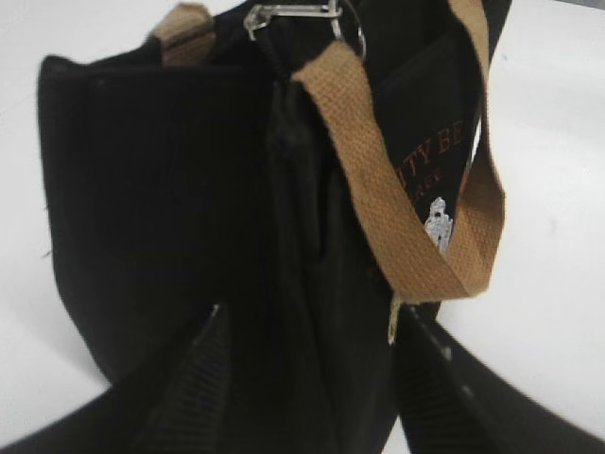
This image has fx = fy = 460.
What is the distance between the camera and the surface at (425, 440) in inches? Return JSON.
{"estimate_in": 3.7}

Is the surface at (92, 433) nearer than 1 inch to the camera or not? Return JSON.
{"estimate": false}

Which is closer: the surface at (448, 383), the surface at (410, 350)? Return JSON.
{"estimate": "surface at (448, 383)"}

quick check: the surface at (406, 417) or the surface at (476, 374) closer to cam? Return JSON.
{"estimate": "surface at (476, 374)"}

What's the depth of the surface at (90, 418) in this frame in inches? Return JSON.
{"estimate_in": 2.7}

